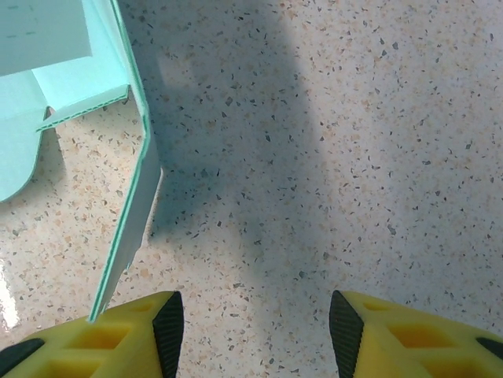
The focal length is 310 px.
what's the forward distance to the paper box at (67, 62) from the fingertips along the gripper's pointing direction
0.088 meters
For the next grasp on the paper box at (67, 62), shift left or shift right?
left
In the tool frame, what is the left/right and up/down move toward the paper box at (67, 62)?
left by 0.090 meters and up by 0.063 meters
